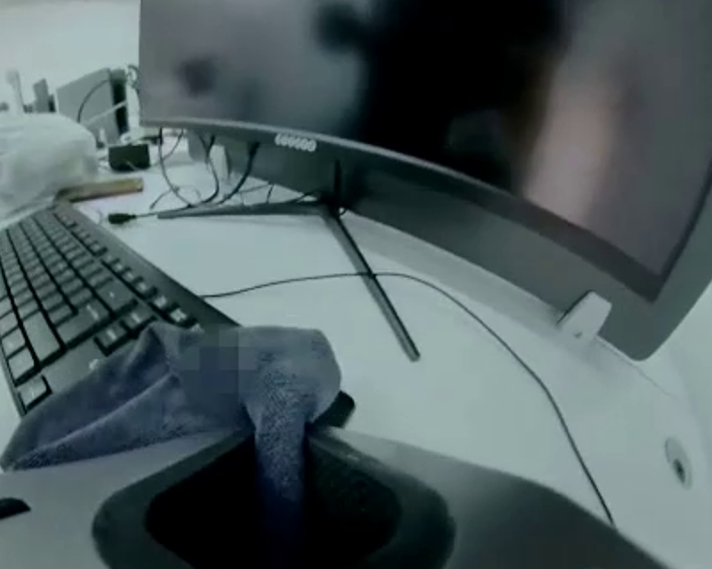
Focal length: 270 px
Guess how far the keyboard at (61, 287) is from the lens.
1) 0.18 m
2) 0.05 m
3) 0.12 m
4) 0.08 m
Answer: 3
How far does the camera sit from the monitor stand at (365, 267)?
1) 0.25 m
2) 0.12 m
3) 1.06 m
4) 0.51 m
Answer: 1
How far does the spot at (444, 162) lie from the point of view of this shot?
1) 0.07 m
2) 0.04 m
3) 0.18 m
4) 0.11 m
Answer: 3
